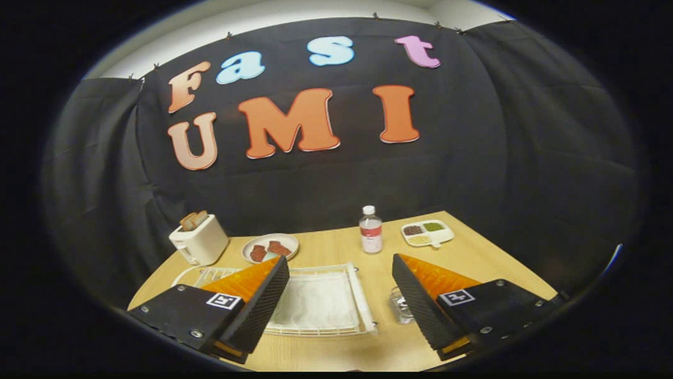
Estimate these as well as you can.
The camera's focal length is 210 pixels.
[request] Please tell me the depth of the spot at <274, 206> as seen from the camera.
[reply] Approximately 77.3 cm
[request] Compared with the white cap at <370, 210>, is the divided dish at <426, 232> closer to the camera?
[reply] No
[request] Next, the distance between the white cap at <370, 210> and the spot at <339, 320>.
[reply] Approximately 31.8 cm
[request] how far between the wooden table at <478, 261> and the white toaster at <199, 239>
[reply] Approximately 83.0 cm
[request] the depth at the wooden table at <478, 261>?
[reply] Approximately 43.0 cm
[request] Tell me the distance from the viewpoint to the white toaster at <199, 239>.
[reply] Approximately 52.9 cm
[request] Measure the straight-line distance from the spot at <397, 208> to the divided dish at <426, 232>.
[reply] Approximately 19.9 cm
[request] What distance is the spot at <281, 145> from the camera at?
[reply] Approximately 70.1 cm
